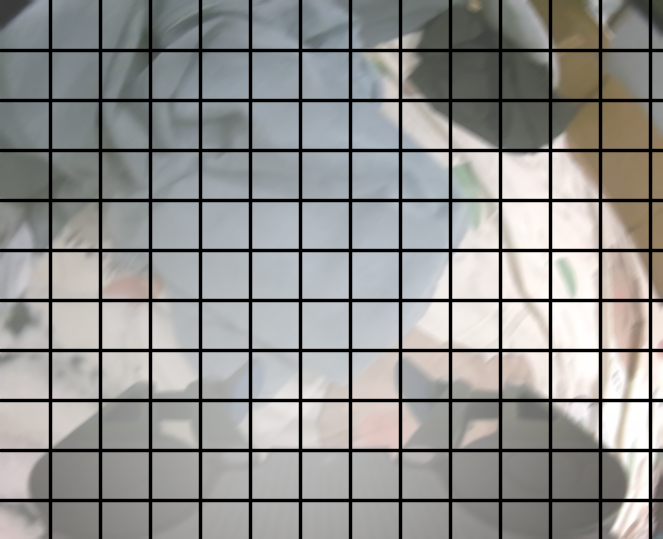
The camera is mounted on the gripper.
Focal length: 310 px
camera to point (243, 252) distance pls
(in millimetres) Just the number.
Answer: 205
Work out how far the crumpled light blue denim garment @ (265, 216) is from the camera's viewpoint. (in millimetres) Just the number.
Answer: 210
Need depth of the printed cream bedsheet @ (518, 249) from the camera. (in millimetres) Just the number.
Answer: 333
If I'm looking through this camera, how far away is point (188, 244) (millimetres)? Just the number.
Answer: 205
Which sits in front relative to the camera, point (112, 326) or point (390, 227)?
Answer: point (112, 326)
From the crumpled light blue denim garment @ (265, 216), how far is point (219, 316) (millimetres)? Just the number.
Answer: 79
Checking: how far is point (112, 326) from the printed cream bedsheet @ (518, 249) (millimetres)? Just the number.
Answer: 429
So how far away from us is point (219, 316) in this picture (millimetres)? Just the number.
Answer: 214
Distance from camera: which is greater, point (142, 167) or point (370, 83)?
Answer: point (370, 83)
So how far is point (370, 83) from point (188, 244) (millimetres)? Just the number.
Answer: 228
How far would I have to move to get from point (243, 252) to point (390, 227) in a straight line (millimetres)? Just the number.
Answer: 116
